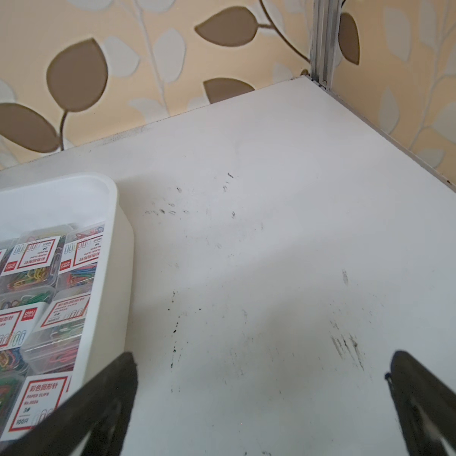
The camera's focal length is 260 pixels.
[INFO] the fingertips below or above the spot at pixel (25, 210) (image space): Below.
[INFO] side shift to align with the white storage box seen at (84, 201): Left: 0.201 m.
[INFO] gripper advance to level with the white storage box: 0.202 m.
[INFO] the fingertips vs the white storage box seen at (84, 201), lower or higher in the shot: Lower.
